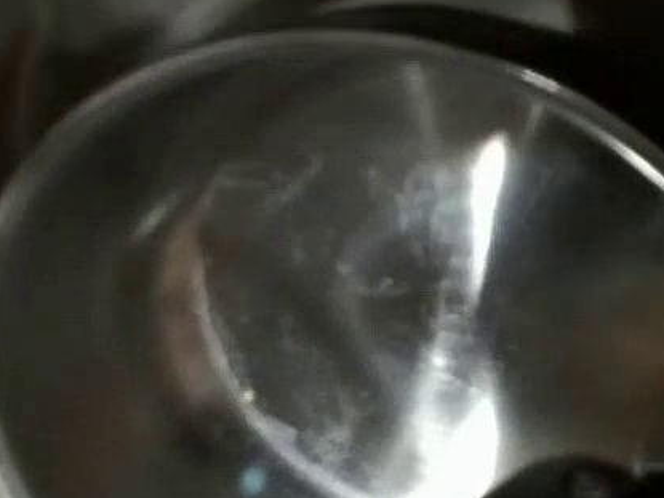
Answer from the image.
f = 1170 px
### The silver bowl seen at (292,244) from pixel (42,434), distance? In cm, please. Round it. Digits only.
5

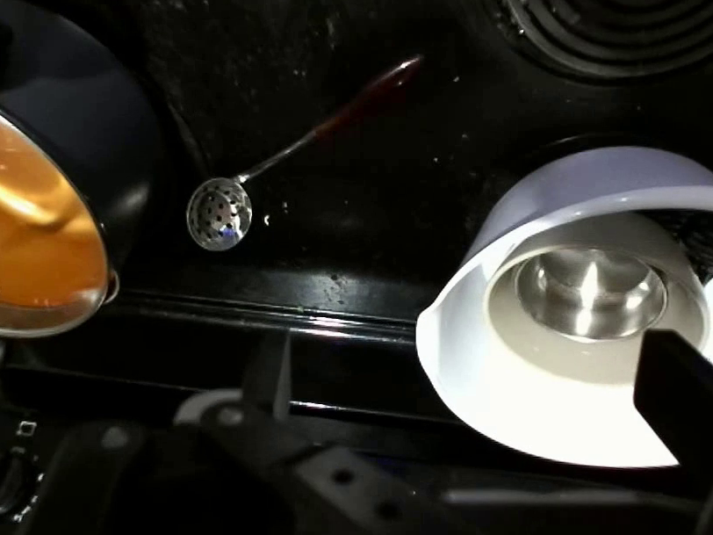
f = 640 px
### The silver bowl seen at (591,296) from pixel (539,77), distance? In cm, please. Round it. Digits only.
20

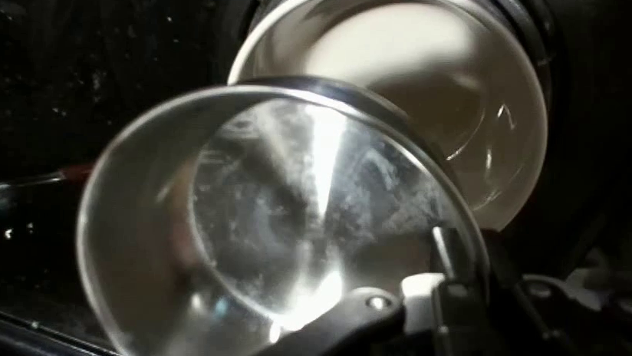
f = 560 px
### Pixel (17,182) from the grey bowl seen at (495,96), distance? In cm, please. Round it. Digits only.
38

